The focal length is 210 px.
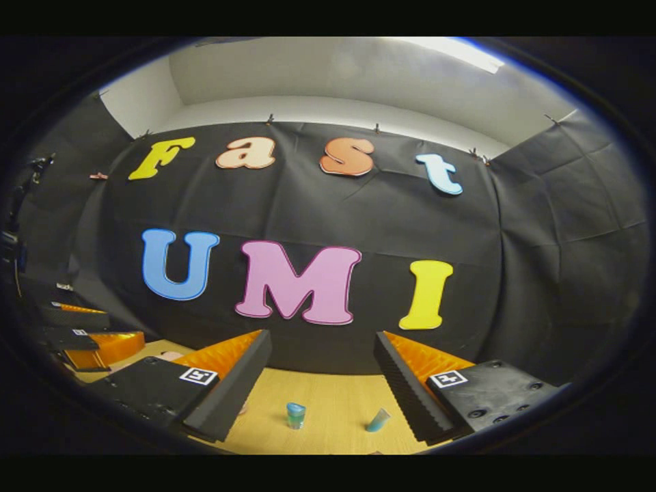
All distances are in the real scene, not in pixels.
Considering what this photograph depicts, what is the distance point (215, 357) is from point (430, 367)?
0.116 meters

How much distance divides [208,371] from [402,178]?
728 mm

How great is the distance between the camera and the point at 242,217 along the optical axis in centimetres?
60.9

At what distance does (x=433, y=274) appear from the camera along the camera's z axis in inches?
23.94

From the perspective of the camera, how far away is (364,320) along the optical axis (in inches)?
23.22

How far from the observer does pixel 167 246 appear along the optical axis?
23.02 inches

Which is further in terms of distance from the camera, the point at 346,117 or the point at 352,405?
the point at 346,117

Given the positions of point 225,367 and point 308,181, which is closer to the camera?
point 225,367

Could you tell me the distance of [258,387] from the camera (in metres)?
0.520

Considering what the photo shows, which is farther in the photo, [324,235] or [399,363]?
[324,235]

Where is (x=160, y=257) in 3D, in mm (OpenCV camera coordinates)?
(-623, 30, 568)

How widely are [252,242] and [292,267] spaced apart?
0.152 meters

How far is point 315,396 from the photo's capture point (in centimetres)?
50.7

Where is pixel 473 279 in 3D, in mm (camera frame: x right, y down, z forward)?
(551, 128, 615)

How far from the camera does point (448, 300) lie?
0.604m

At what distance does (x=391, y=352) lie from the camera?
10.2 cm

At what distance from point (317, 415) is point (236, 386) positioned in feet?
1.900

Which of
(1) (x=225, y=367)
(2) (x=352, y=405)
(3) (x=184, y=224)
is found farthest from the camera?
(3) (x=184, y=224)

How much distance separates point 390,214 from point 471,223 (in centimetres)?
35.1

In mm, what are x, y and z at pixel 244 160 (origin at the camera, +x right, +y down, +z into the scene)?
(-298, -364, 648)

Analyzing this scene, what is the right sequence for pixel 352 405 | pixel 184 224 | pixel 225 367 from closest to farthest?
pixel 225 367 < pixel 352 405 < pixel 184 224

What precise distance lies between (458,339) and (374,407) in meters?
0.438

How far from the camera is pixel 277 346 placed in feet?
1.915
